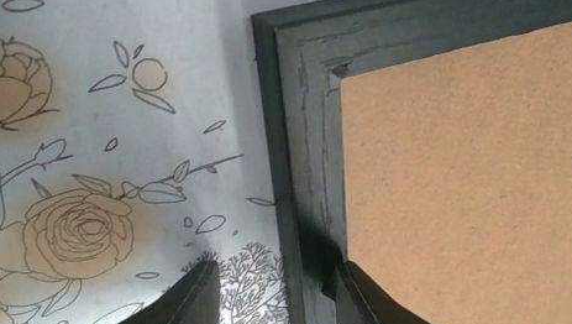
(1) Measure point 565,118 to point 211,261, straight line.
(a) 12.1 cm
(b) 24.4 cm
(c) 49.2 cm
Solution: (a)
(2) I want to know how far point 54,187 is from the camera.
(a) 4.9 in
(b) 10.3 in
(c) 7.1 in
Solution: (a)
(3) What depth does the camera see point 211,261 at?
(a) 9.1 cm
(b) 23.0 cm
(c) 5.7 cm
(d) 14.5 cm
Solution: (d)
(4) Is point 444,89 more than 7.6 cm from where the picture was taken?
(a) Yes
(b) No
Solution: (a)
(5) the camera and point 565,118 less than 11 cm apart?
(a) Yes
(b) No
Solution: (b)
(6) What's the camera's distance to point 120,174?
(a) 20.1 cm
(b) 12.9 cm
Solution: (b)
